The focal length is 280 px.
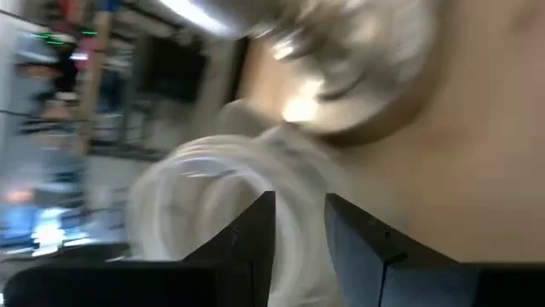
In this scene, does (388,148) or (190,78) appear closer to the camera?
(388,148)

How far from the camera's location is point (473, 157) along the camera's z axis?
0.507ft

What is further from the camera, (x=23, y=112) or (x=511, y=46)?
(x=23, y=112)

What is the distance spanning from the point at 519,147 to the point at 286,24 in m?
0.139

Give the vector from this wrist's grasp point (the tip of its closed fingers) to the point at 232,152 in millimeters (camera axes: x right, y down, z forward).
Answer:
(-38, -22, 72)

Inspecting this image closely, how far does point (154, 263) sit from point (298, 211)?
0.464ft

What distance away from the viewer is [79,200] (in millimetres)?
3157

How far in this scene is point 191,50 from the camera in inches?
92.56

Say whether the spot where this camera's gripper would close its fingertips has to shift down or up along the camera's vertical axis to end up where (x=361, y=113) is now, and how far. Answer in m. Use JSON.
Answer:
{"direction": "up", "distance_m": 0.047}

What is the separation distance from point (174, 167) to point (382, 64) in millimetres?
156

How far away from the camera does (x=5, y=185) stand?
9.242 feet

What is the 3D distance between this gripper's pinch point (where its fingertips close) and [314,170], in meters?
0.077

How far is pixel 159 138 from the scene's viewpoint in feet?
9.494

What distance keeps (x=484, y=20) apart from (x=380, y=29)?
0.196ft

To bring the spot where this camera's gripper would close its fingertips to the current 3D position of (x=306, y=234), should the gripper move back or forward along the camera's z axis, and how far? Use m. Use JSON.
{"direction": "forward", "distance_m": 0.063}

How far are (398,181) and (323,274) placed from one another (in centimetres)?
7.9

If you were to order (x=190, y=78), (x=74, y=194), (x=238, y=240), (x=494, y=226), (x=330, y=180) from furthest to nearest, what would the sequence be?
(x=74, y=194) > (x=190, y=78) > (x=330, y=180) > (x=494, y=226) > (x=238, y=240)

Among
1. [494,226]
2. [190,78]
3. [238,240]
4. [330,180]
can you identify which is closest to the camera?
[238,240]

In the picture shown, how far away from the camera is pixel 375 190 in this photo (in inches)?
7.73

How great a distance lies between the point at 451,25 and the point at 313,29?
3.21 inches

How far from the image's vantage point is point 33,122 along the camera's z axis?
2.695 meters

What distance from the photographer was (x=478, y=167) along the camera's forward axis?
6.00 inches

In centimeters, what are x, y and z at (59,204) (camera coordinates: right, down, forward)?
(-242.1, 53.3, 306.0)

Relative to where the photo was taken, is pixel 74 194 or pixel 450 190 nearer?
pixel 450 190

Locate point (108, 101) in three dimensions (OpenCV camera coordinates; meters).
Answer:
(-1.780, -0.586, 2.927)

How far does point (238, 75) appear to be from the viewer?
0.367 meters

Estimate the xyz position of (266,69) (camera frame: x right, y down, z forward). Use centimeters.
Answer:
(-0.9, -10.4, 32.8)
